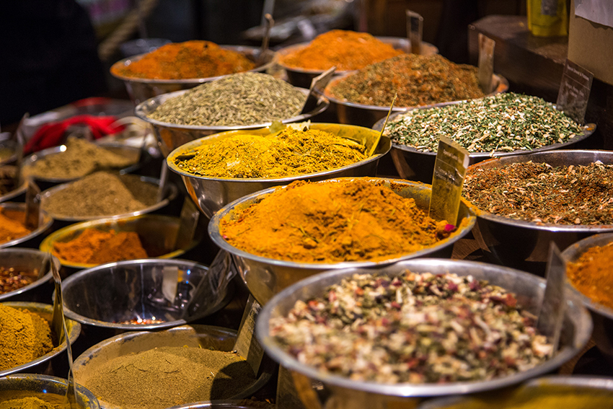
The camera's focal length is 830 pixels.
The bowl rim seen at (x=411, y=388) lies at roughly 79.3 centimeters from the camera.
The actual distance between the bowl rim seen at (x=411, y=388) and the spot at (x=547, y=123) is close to 70.9 centimeters.
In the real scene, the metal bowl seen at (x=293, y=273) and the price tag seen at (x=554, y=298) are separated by 30.5 centimeters, point to point.
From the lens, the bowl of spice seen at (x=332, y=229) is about 107.6 centimeters away.
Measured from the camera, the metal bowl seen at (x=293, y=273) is 100.2 centimeters away.
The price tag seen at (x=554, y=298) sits 87.6 centimeters from the camera.
